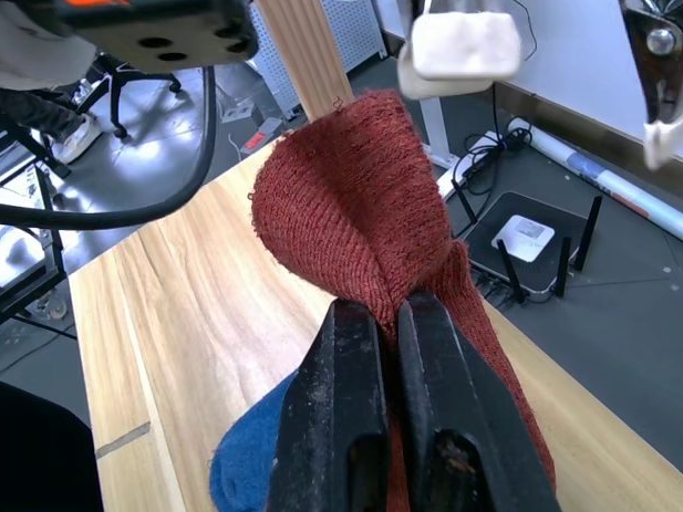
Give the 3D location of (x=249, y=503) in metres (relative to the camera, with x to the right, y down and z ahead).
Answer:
(-0.053, 0.145, 0.254)

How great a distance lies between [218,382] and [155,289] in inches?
5.52

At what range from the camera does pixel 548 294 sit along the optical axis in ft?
2.95

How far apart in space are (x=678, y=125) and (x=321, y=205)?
0.343 ft

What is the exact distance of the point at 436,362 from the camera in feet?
0.22

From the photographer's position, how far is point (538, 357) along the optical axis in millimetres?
264

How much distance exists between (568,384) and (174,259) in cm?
36.1

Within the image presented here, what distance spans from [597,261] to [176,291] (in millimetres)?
858

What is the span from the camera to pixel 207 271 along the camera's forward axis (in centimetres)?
41.0

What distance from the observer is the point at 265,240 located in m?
0.10

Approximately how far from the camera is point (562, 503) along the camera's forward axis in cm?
21.6

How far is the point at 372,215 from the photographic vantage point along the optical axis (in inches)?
3.72

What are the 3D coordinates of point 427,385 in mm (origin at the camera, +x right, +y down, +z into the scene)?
(13, 19, 63)

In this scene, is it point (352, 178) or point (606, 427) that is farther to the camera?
point (606, 427)

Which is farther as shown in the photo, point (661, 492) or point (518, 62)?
point (661, 492)

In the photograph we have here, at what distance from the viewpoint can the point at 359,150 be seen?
0.316 ft

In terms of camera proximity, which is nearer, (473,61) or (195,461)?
(473,61)

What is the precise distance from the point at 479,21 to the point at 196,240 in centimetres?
39.7

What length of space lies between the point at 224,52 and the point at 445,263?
0.229ft

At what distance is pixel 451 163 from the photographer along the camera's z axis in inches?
46.82

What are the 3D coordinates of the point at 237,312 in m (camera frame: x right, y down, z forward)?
(-0.087, 0.047, 0.367)

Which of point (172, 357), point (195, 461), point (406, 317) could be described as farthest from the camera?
point (172, 357)

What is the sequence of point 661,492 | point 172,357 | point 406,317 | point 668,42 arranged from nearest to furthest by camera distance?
point 406,317
point 668,42
point 661,492
point 172,357
